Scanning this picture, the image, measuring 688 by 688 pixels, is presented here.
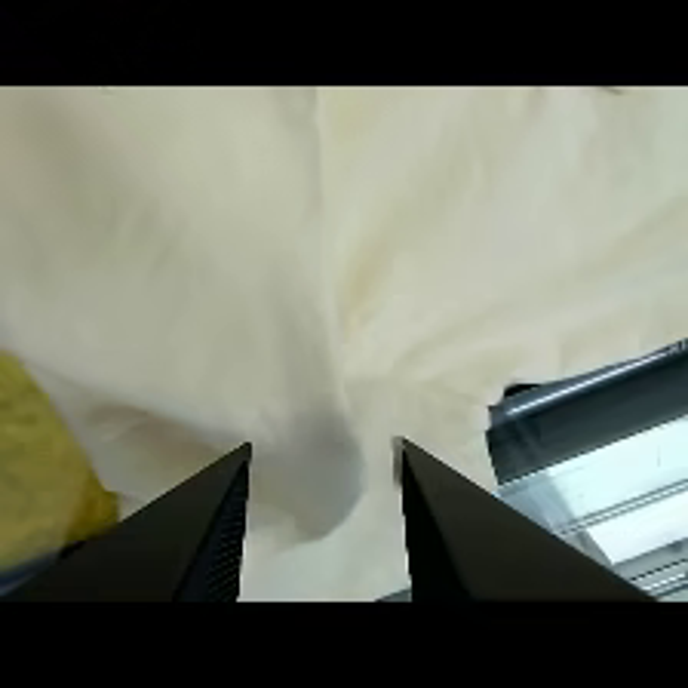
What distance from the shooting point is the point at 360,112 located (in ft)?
0.639

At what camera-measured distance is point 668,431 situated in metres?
0.293

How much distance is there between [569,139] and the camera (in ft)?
0.703

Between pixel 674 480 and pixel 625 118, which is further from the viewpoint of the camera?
pixel 674 480

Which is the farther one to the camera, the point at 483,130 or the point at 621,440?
the point at 621,440

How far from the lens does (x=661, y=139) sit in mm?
218

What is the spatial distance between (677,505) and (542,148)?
0.185 m

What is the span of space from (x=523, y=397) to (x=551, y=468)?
4.2 centimetres

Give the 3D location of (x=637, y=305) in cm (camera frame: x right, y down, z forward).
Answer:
(10.7, -1.7, 24.9)

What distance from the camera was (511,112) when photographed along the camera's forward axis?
204 mm

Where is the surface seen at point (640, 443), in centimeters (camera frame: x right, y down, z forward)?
(12.6, 3.5, 29.1)

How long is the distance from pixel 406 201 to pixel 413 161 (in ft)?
0.039

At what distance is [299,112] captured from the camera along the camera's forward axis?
0.189 m

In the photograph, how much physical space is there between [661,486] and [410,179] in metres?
0.188

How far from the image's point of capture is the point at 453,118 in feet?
0.663

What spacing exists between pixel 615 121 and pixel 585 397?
0.335 ft

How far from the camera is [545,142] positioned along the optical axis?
213mm

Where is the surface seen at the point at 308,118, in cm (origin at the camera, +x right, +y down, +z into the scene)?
(-0.3, -6.1, 19.0)

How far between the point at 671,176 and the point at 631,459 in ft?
0.399

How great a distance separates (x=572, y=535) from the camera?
316 mm
